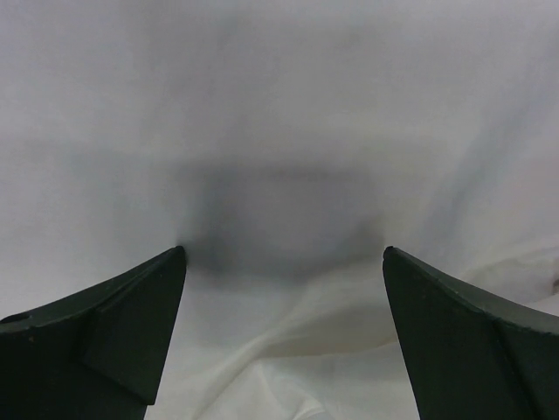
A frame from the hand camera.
So how far away from us is the spot at pixel (139, 178) in this picture? Answer in a sentence.
Relative to the camera, the spot at pixel (139, 178) sits at a depth of 13.5cm.
How much distance lies between the spot at pixel (294, 163) and the spot at pixel (408, 170), point to point? Answer in a sentence.
The estimated distance from the spot at pixel (408, 170) to the spot at pixel (294, 163) is 4.6cm.
How far away from the viewer does the spot at pixel (60, 48) sit? Answer in a sentence.
From the viewpoint of this photo, the spot at pixel (60, 48) is 11.2cm away.
Of the spot at pixel (544, 324) and the spot at pixel (294, 163), which is a longer way from the camera? Answer in a sentence.
Out of the spot at pixel (544, 324) and the spot at pixel (294, 163), the one further from the camera is the spot at pixel (294, 163).
Could you estimate how far the spot at pixel (145, 328) is from the camera? Answer in a sentence.
The z-distance from the camera to the spot at pixel (145, 328) is 10.7cm.
Is the camera more than 20cm away from the spot at pixel (408, 170)?
No.
